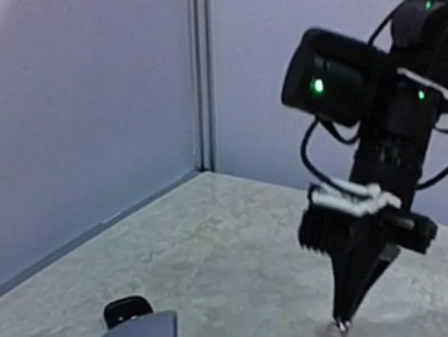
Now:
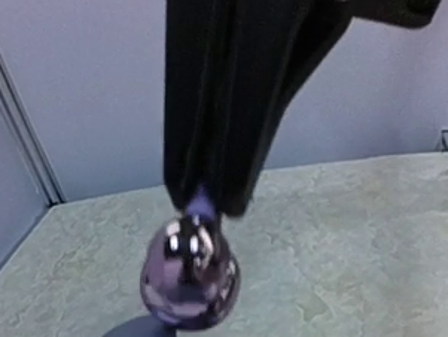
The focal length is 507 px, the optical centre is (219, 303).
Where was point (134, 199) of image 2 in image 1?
[288, 195]
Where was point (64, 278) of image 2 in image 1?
[206, 239]
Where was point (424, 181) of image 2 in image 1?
out of view
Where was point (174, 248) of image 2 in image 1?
moved
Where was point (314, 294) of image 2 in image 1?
out of view
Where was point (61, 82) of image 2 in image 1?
[259, 63]
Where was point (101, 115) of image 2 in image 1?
[284, 107]
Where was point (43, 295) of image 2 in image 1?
[182, 247]
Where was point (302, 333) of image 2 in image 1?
out of view
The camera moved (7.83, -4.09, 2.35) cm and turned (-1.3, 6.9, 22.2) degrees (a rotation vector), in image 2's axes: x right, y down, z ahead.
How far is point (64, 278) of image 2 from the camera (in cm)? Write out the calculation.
In image 1: (206, 239)
Lens distortion: too large to triangulate
Depth ≈ 69.1 cm
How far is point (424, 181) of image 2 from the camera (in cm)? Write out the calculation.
In image 1: out of view, so can't triangulate
Depth ≈ 63.8 cm
